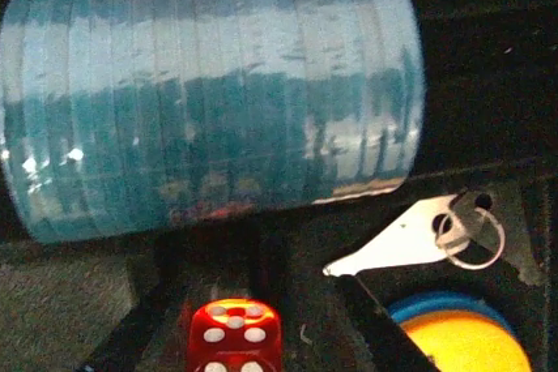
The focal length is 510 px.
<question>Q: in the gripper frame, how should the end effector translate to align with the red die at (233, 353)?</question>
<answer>0.4cm left; 0.0cm down</answer>
